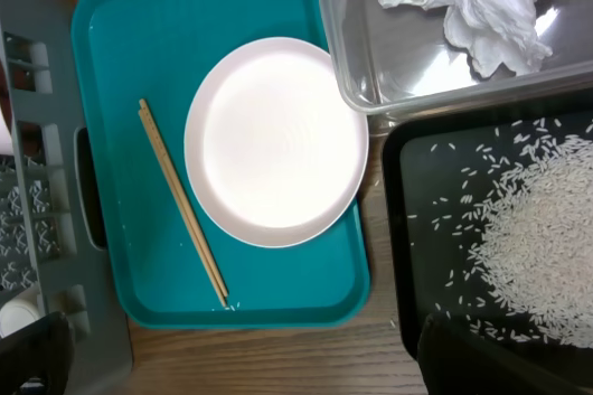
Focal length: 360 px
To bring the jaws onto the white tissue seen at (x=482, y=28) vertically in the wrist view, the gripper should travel 7.6 centimetres up.
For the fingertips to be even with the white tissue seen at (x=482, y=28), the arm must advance 19.0 centimetres.
